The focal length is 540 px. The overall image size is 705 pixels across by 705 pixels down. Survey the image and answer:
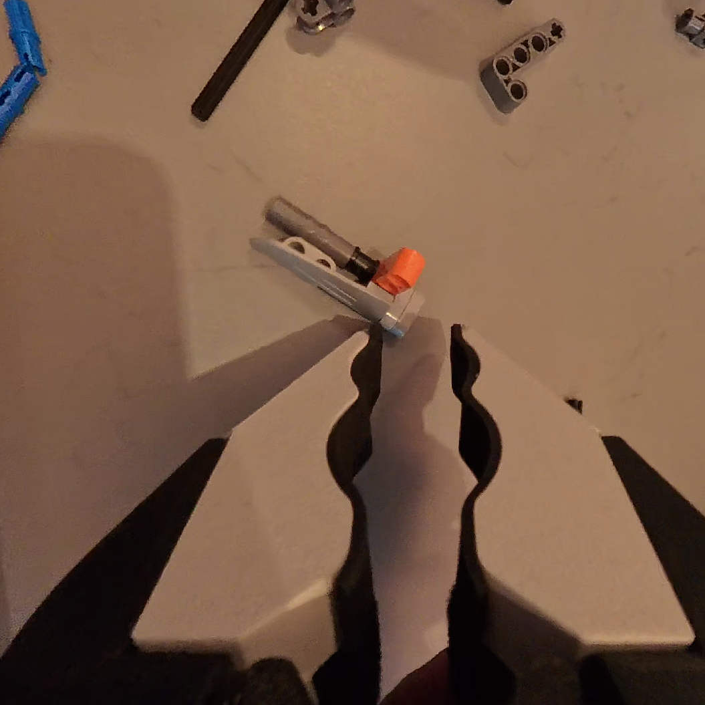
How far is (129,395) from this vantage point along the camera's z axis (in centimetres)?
14.1

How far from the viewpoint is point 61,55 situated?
0.14m

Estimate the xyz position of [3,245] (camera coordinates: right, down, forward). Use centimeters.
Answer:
(-7.8, -2.3, 13.6)

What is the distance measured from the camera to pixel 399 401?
15.8 centimetres

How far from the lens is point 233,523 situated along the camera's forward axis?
0.08m

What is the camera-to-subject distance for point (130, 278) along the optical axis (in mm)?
143

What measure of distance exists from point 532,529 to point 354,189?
0.11 meters

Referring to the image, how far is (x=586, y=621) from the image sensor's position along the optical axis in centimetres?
6.0

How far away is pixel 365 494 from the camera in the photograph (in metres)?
0.15

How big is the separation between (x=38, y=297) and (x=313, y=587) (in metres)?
0.10

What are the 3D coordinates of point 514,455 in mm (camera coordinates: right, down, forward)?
(28, 18, 86)

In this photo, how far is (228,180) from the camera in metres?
0.15

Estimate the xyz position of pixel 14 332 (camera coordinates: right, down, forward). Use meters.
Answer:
(-0.076, -0.004, 0.136)

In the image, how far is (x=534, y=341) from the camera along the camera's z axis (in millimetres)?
171
